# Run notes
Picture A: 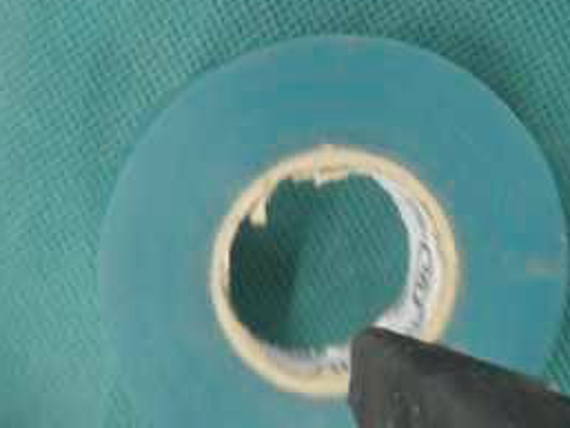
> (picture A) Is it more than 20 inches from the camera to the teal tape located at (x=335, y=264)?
No
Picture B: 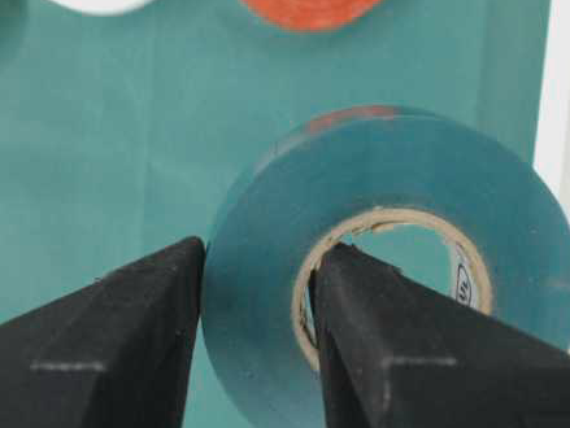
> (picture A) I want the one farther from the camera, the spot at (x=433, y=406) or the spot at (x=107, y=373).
The spot at (x=107, y=373)
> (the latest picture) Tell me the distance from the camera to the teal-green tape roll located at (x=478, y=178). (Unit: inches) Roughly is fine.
6 inches
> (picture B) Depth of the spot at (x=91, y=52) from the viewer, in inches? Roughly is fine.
14 inches
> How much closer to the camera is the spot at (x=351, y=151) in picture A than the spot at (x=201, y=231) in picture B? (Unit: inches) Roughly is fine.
5 inches
